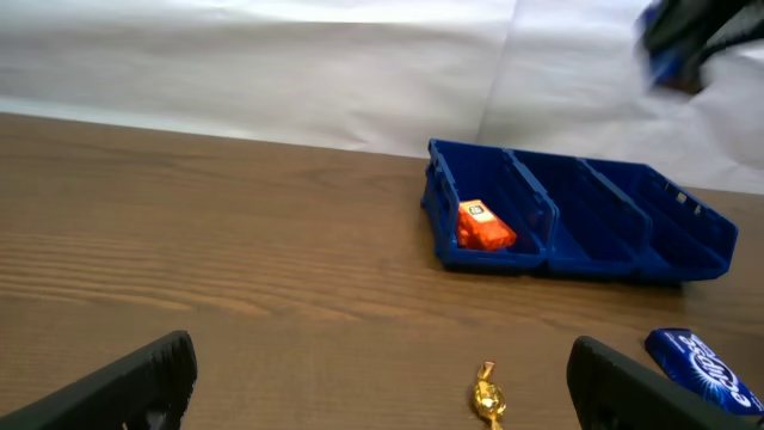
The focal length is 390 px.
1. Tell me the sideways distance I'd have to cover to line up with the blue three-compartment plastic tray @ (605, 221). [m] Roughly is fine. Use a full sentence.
Measured left/right from the fingertips, the blue three-compartment plastic tray @ (605, 221) sits 0.24 metres to the right.
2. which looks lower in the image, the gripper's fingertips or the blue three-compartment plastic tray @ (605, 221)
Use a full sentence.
In the image, the gripper's fingertips appear lower than the blue three-compartment plastic tray @ (605, 221).
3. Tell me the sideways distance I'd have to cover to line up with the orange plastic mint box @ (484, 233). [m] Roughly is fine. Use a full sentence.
Measured left/right from the fingertips, the orange plastic mint box @ (484, 233) sits 0.09 metres to the right.
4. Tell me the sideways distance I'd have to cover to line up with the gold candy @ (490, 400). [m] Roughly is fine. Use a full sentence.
Measured left/right from the fingertips, the gold candy @ (490, 400) sits 0.07 metres to the right.
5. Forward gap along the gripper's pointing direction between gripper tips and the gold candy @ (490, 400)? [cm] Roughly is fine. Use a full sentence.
The gold candy @ (490, 400) lies ahead of the gripper tips, along the gripper axis, by 11 centimetres.
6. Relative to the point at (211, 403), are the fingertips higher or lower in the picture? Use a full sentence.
The fingertips are higher in the picture.
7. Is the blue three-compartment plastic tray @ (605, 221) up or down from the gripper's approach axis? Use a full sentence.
To aim directly at the blue three-compartment plastic tray @ (605, 221), the end effector must shift, in its own frame, down.
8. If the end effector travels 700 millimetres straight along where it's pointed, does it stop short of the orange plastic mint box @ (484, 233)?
no
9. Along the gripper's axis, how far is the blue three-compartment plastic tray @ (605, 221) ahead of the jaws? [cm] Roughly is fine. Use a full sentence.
The approach-axis offset between the TCP and the blue three-compartment plastic tray @ (605, 221) is 32 centimetres.
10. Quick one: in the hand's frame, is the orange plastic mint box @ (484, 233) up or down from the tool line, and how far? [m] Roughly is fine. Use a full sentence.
The gripper's vertical error to the orange plastic mint box @ (484, 233), expressed in its own frame, is 0.11 metres down.
